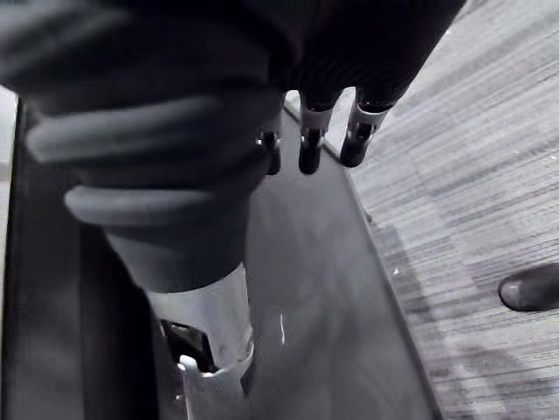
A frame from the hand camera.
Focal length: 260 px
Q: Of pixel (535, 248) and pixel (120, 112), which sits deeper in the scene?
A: pixel (535, 248)
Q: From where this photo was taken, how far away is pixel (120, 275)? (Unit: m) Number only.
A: 0.095
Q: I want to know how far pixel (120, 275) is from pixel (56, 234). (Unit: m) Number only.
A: 0.024
